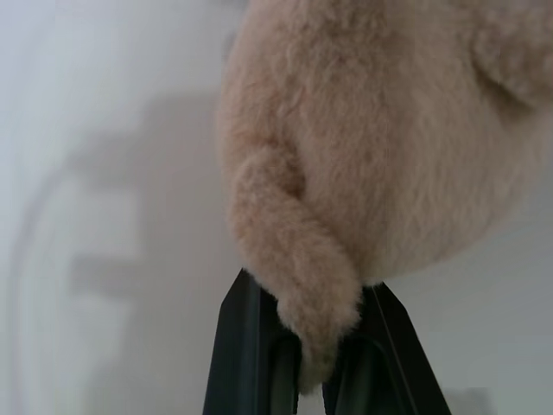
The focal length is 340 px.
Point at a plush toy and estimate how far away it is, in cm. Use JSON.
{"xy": [302, 294], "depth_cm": 5.9}
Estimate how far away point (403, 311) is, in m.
0.062
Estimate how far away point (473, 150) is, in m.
0.061
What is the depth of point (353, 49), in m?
0.060
